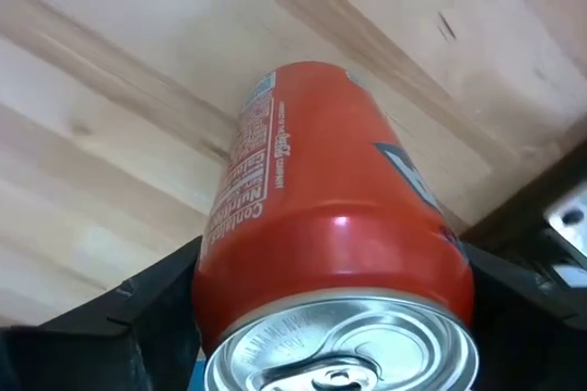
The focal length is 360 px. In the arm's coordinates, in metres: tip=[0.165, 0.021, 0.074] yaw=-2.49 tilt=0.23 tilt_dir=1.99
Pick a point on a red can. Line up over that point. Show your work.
Red can: pixel (333, 280)
Spot straight below the gripper: (331, 255)
Offset right in the image ~ -0.002 m
Offset up in the image ~ 0.027 m, ignoring height (the point only appears below the landing spot because of the viewpoint)
Image right, in the arm's axes = (cos(yaw), sin(yaw)) = (cos(-2.49), sin(-2.49)) = (-0.795, -0.606)
Image up, in the arm's axes = (-sin(yaw), cos(yaw)) = (0.606, -0.795)
Move = offset right * image right + offset up * image up = -0.002 * (-0.795, -0.606) + 0.027 * (0.606, -0.795) = (0.018, -0.020) m
Target = tip + move = (0.165, 0.021) + (0.018, -0.020) = (0.183, 0.001) m
Length of the move = sqrt(0.018**2 + (-0.020)**2) = 0.027 m
Lined up to begin with (within 0.02 m)? 0.027 >= 0.02, so no
